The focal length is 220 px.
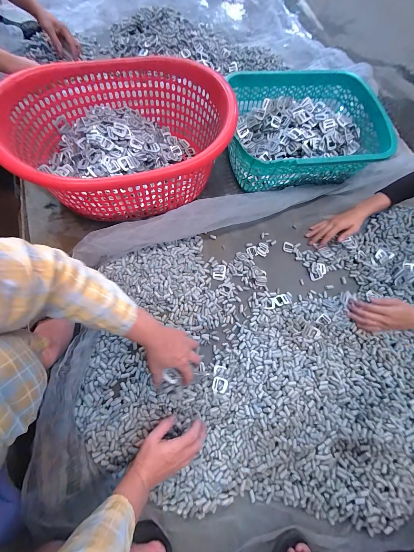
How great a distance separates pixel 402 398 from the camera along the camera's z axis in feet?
1.659

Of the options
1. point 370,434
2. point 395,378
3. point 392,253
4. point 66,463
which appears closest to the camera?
point 66,463

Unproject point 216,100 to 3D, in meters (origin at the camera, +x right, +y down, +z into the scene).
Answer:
(0.026, -0.493, 0.630)

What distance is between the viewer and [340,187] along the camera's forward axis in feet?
2.295

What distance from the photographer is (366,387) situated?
51.4 cm

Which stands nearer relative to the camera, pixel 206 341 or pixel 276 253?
pixel 206 341

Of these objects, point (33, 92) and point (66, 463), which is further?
point (33, 92)

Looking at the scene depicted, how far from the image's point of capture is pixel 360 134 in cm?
68.2

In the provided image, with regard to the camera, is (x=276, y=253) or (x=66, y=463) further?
(x=276, y=253)

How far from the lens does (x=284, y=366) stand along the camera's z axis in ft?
1.686

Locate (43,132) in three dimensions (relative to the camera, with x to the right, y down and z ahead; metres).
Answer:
(-0.426, -0.374, 0.586)

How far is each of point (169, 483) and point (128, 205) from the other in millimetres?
594

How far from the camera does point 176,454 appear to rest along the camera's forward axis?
392mm

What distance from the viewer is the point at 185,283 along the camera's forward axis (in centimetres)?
57.6

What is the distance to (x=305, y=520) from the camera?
445 millimetres

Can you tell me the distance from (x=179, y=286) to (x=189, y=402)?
260mm

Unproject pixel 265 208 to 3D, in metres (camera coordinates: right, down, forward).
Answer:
(0.162, -0.187, 0.625)

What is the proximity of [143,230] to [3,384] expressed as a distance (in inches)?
15.35

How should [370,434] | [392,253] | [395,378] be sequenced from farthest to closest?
[392,253], [395,378], [370,434]

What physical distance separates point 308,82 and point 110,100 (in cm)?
59.5

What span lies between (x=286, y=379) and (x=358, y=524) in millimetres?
306

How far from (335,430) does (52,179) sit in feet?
2.489

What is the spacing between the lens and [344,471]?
47.8 centimetres
